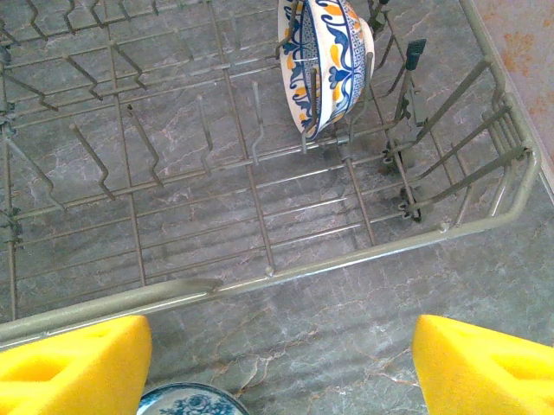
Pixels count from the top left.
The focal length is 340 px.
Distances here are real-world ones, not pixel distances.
1. Q: distance between point (x=266, y=35) and point (x=541, y=147)? Round it.
34 cm
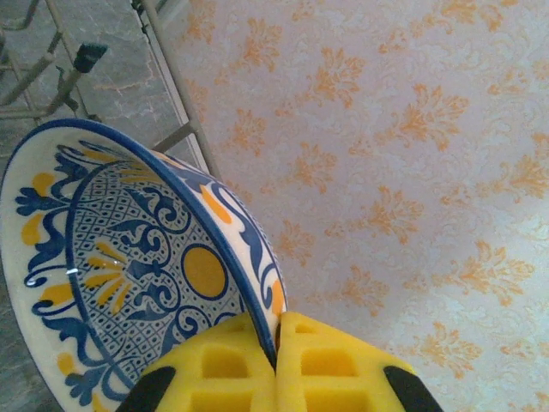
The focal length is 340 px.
2. Q: distance between point (x=253, y=20) and point (x=516, y=379)? Round it.
43 cm
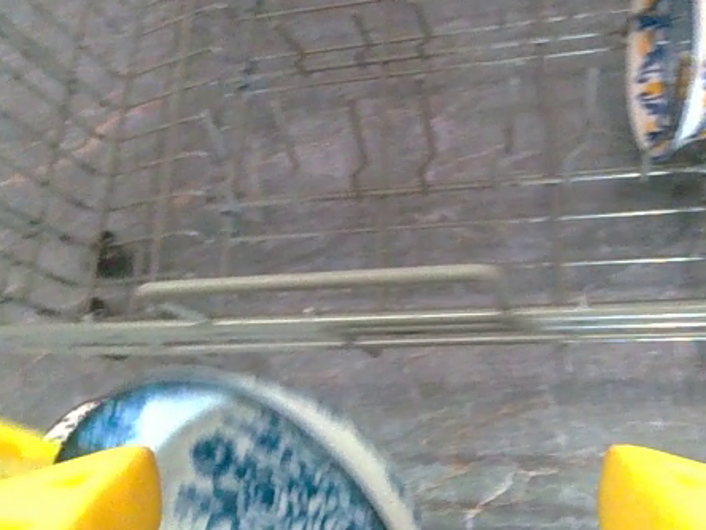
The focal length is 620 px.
3. Q: distance between point (x=412, y=182) and point (x=145, y=126)? Round it.
24 cm
